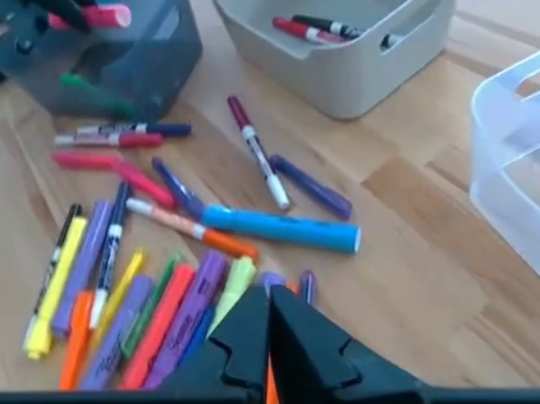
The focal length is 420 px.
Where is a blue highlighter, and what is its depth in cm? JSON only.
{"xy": [316, 234], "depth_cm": 28.9}
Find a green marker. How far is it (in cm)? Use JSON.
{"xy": [142, 320], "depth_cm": 30.4}
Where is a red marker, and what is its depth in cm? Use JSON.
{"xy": [319, 37], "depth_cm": 38.8}
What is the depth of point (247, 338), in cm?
7.4
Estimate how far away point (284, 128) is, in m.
0.364
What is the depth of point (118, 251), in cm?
35.5
